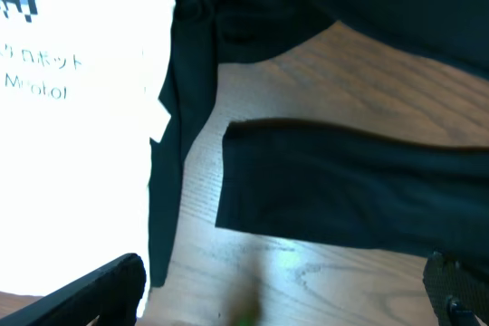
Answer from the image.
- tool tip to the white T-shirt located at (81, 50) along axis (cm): 20
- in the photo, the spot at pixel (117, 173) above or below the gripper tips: above
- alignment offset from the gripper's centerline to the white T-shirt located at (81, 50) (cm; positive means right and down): (-18, -5)
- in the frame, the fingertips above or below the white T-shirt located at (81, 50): below
